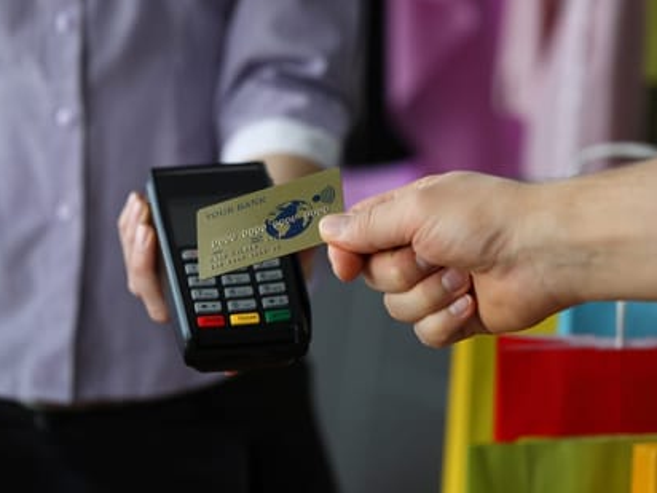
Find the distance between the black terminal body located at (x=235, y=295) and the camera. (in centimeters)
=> about 129.1 centimeters
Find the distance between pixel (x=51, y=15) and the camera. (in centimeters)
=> about 158.7 centimeters
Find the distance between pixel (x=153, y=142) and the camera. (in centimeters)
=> about 161.0 centimeters
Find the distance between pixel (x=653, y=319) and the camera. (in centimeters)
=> about 153.2 centimeters
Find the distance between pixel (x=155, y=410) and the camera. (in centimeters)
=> about 164.2 centimeters
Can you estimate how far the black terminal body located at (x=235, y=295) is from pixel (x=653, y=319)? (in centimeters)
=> about 39.6 centimeters
